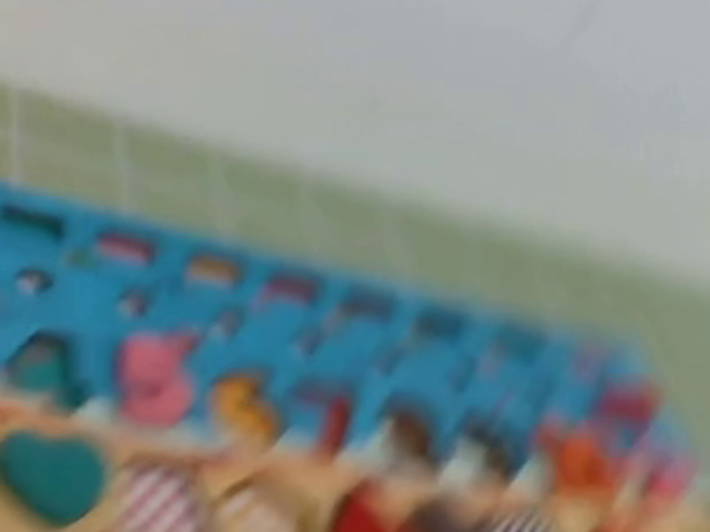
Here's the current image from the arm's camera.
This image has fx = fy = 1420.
Query: what is distance of point 423,169 to the camera
Answer in a sentence.
Result: Point 423,169 is at a depth of 0.743m.
Query: Hey, which is nearer the camera, point 47,379 or point 288,43? Answer in a sentence.
Result: Out of point 47,379 and point 288,43, closest to the camera is point 47,379.
Query: Does the camera see point 183,197 from a shorter distance than point 547,197?
Result: yes
Query: How far from the camera would you say point 606,45 is? Answer in a sentence.
Result: Relative to the camera, point 606,45 sits at a depth of 0.716m.
Query: What is the depth value of point 451,99? Answer in a sentence.
Result: Point 451,99 is at a depth of 0.718m.
